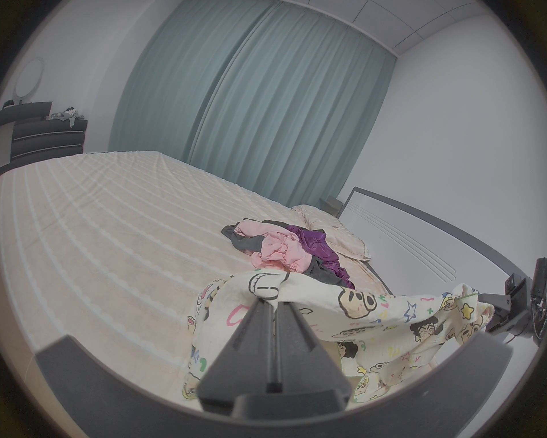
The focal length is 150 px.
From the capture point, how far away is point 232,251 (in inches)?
18.21

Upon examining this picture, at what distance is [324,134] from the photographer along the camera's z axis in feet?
4.665

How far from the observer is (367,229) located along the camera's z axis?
0.950 metres

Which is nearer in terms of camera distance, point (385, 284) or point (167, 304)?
point (167, 304)

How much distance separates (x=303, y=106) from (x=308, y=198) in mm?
1034

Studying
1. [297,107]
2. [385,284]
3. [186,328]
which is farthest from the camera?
[297,107]

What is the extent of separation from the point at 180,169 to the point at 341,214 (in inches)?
56.82

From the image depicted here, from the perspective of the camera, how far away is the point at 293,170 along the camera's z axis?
154.3 cm

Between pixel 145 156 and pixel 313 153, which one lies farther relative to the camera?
pixel 313 153

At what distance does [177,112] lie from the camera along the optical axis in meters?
1.272

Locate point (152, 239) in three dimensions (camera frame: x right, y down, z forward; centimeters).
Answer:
(-32.8, 5.7, 33.1)

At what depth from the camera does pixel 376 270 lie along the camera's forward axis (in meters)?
0.737

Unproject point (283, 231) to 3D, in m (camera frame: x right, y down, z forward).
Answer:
(0.037, 0.047, 0.541)

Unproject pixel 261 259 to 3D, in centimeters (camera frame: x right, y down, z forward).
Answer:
(-3.7, 12.6, 45.1)

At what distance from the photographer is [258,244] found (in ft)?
1.555

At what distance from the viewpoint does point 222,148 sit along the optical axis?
1455 millimetres

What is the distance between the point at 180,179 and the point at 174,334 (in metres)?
0.849

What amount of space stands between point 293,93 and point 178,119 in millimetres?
1293

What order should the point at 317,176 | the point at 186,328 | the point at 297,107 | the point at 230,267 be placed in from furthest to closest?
the point at 317,176
the point at 297,107
the point at 230,267
the point at 186,328

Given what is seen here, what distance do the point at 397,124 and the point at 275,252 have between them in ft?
5.043

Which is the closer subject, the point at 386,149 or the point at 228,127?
the point at 386,149

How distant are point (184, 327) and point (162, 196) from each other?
0.553 metres

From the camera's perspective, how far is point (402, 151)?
2.799 feet
